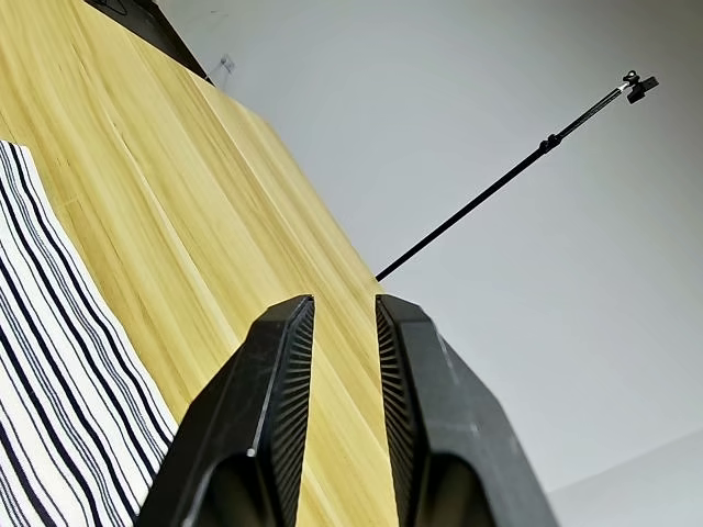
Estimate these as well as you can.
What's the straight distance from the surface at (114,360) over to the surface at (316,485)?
7.3 inches

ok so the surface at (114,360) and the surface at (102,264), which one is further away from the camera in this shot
The surface at (102,264)

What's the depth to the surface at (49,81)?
12.9 inches

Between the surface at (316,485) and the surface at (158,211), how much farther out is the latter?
2.2 inches

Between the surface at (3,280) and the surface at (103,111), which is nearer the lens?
The surface at (3,280)

